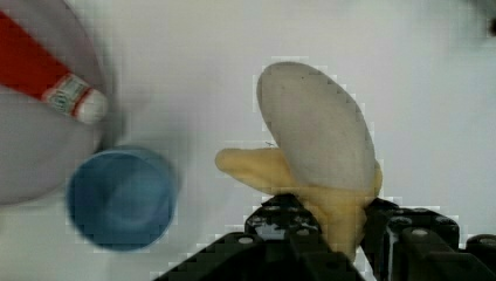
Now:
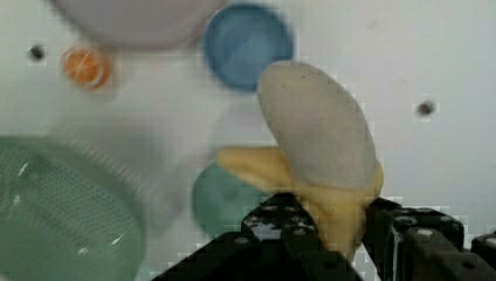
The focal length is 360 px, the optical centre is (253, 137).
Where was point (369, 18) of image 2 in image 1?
out of view
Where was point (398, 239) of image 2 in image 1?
on the gripper
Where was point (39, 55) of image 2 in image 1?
out of view
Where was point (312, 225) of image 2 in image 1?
on the gripper
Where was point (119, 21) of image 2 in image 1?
out of view
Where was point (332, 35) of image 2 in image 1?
out of view
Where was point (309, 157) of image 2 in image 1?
moved
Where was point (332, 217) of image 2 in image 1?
moved
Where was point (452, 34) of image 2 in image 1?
out of view
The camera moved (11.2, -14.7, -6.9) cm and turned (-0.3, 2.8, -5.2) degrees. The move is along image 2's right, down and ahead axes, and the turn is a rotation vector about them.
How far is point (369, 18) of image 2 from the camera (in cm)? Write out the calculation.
Same point in image 1: out of view, so can't triangulate
Estimated depth ≈ 49.9 cm
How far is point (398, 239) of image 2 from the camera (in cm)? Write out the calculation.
Same point in image 1: it moves with the camera, so can't triangulate
Estimated depth ≈ 12.2 cm
